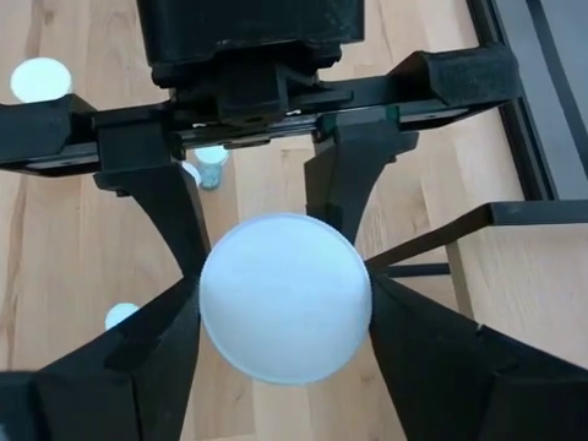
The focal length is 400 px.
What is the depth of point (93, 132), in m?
0.135
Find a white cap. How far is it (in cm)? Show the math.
Position in the image: (286, 288)
Endpoints: (285, 213), (285, 384)
Span in pixels = 384 − 213 = 171 px
Real span ≈ 4.4 cm
Depth = focal length × real span / span in pixels = 400 × 4.4 / 171 = 10.3 cm
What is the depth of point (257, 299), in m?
0.104
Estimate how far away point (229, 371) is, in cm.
32.5
